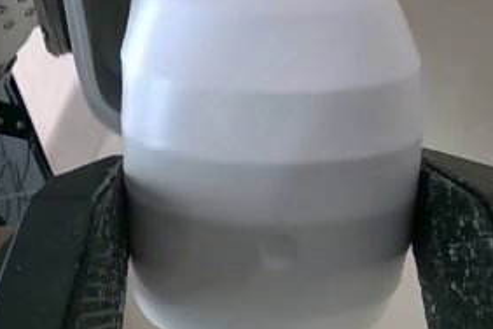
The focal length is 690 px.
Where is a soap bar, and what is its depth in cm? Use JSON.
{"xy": [270, 140], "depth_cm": 8.3}
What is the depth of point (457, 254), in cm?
8.0
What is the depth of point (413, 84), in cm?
8.9
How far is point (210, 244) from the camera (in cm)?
8.9
